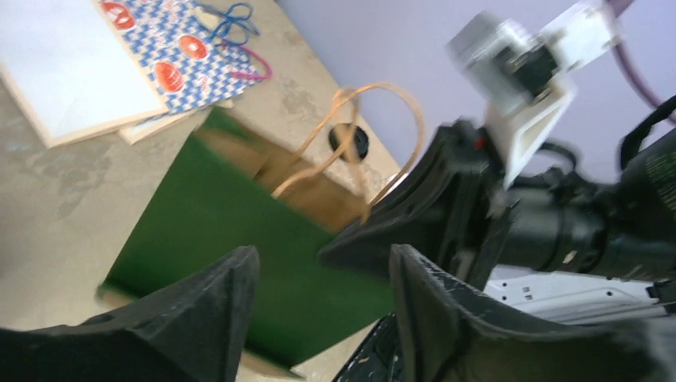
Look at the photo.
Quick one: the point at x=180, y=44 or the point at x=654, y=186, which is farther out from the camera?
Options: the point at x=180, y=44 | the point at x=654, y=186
the point at x=180, y=44
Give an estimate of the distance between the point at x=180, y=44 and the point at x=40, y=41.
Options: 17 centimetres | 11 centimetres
17 centimetres
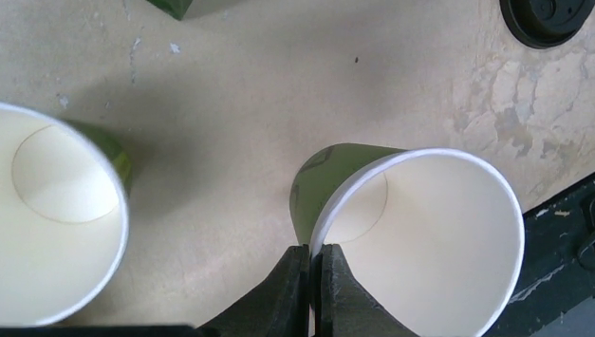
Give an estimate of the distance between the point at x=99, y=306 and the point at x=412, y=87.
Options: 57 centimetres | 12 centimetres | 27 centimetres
27 centimetres
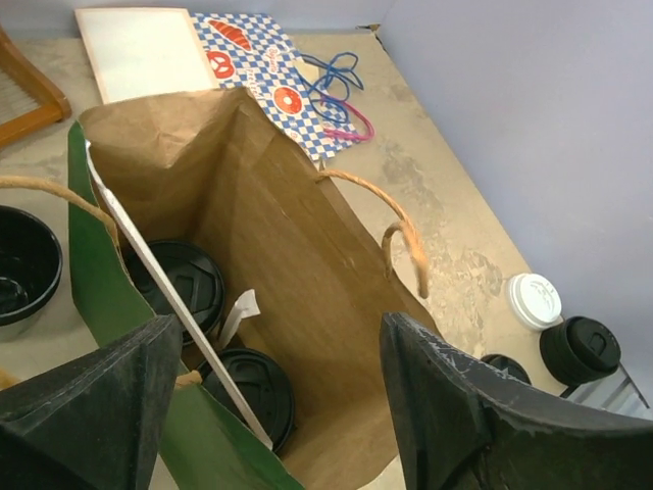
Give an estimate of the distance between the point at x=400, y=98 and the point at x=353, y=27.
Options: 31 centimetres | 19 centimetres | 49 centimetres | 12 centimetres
19 centimetres
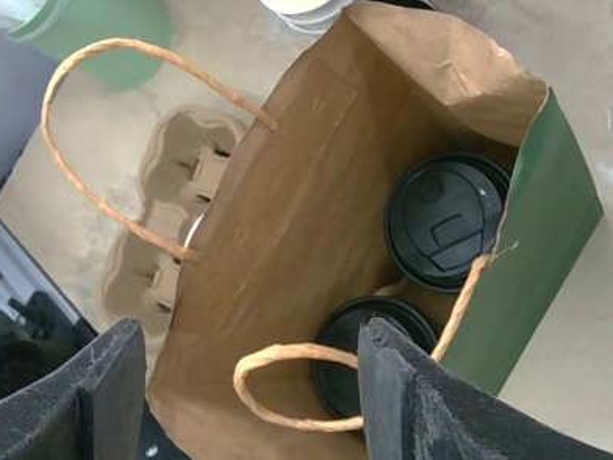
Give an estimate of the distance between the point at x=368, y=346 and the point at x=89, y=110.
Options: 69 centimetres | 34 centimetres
69 centimetres
